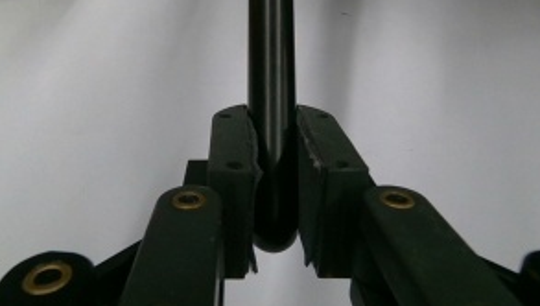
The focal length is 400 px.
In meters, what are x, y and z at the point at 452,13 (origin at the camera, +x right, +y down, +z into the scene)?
(0.105, -0.080, 0.234)

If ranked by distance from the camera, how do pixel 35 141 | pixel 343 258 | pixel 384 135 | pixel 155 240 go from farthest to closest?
1. pixel 384 135
2. pixel 35 141
3. pixel 343 258
4. pixel 155 240

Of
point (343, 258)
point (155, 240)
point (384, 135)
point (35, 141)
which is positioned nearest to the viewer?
point (155, 240)

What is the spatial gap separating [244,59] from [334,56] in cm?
4.7

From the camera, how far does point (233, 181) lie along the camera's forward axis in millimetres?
78

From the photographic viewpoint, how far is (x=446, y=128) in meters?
0.193

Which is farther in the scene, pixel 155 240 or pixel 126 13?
pixel 126 13

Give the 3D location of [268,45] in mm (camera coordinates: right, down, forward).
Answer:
(-1, -26, 98)

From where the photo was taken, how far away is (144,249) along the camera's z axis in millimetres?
61

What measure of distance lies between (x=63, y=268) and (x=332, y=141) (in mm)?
59

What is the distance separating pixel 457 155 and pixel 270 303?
0.108 meters

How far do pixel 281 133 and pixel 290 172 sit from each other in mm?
10

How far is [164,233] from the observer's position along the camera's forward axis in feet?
0.211

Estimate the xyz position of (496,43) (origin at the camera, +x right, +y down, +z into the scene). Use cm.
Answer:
(12.5, -6.1, 22.7)

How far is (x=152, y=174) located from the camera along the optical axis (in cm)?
16.0

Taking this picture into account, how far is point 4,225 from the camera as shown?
0.465 feet

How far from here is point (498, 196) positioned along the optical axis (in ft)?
0.587

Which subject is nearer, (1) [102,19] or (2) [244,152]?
(2) [244,152]

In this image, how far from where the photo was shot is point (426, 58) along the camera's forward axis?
0.214 meters

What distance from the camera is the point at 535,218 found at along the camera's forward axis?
17.6cm

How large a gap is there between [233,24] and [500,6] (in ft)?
0.532

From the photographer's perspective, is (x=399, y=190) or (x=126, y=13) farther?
(x=126, y=13)

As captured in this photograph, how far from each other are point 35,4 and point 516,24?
0.266 m
